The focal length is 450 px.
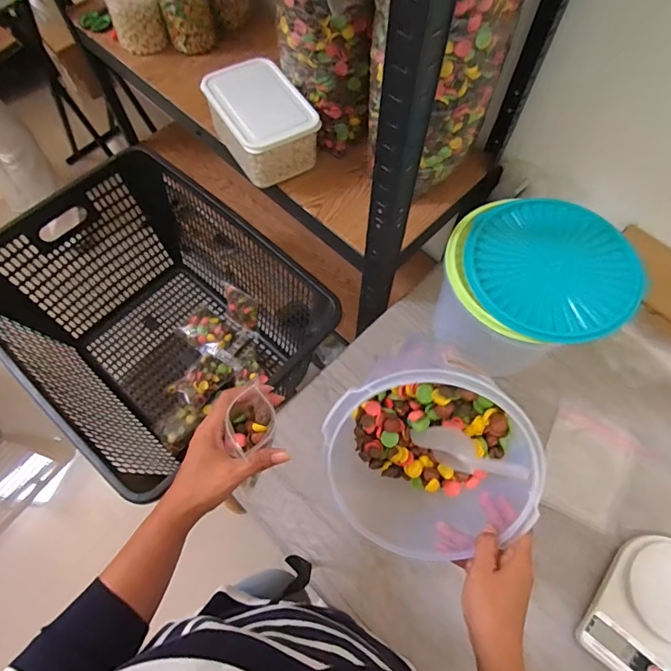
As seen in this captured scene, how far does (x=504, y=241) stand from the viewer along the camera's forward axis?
1.894 feet

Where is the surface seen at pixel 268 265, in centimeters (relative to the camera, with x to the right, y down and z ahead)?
(-14.0, -14.7, 94.3)

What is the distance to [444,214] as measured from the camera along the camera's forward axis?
74.1 cm

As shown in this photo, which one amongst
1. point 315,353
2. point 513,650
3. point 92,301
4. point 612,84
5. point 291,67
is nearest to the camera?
point 513,650

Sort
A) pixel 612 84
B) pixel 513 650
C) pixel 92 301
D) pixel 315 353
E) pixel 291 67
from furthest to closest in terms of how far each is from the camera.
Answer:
pixel 92 301 → pixel 315 353 → pixel 291 67 → pixel 612 84 → pixel 513 650

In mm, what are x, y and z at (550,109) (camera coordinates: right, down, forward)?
(320, -337, 673)

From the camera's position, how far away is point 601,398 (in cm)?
69.0

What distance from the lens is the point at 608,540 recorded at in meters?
0.611

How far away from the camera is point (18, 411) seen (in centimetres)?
146.7

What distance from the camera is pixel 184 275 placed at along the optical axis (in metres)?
1.101

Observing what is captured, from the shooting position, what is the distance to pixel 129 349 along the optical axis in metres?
1.033

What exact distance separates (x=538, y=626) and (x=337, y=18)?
2.798ft

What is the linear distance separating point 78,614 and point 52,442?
1.401 metres

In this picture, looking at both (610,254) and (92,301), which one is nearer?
(610,254)

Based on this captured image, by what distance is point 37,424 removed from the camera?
4.893 feet

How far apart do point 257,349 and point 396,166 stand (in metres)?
0.610

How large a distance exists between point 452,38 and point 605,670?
0.775m

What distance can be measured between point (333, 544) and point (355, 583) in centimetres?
5.5

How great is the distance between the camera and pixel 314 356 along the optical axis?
0.908 m

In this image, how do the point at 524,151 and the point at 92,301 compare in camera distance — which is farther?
the point at 92,301

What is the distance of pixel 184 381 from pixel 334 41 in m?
0.675

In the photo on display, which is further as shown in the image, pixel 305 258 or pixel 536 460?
pixel 305 258

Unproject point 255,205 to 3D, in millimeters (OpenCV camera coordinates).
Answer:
(-213, -346, 1202)
